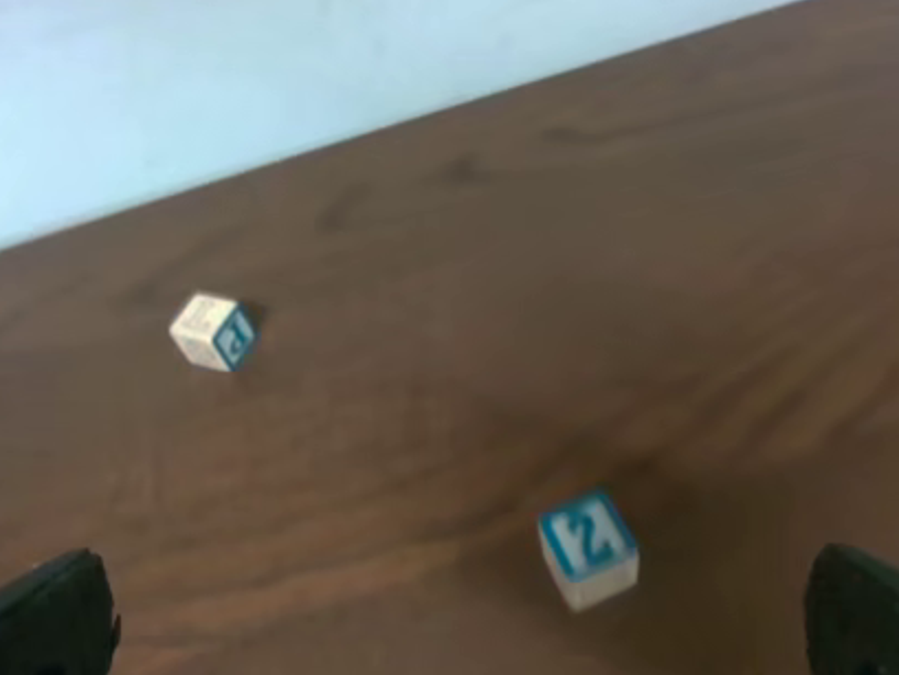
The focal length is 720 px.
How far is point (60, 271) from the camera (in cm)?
49.2
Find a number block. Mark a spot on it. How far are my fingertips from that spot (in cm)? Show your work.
Where the fingertips would meet: at (446, 604), depth ≈ 9.5 cm
Number block: at (590, 544), depth ≈ 27.2 cm
Forward = object depth - fingertip depth = 27.2 - 9.5 = 17.7 cm
Right of the fingertips ≈ 5.4 cm
Down from the fingertips ≈ 4.2 cm
Total distance = √(forward² + right² + down²) = √(17.7² + 5.4² + 4.2²) = 19.0 cm
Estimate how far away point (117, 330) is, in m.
0.443
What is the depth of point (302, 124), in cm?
54.6
